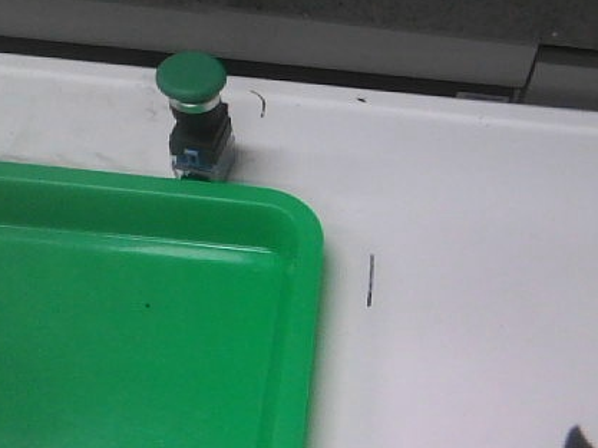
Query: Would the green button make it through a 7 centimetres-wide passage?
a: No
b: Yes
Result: b
